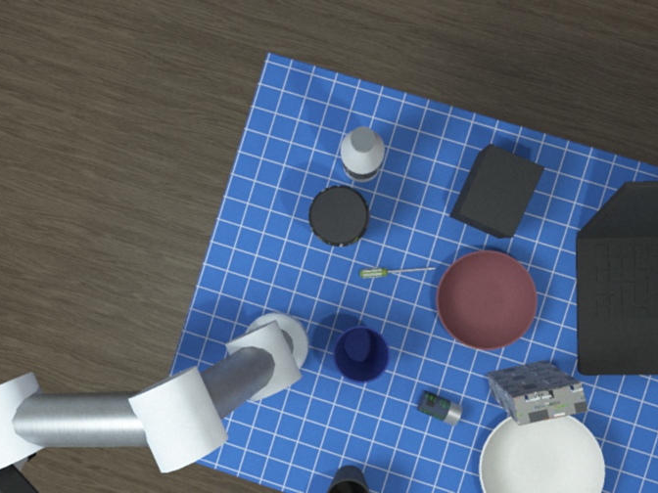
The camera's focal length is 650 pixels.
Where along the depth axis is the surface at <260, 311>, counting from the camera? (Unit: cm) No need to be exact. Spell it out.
One hundred three centimetres

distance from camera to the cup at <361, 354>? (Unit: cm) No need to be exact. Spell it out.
One hundred two centimetres

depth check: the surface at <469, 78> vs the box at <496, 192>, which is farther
The surface at <469, 78>

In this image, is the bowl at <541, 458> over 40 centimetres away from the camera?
Yep

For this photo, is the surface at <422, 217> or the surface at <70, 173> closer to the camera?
The surface at <422, 217>

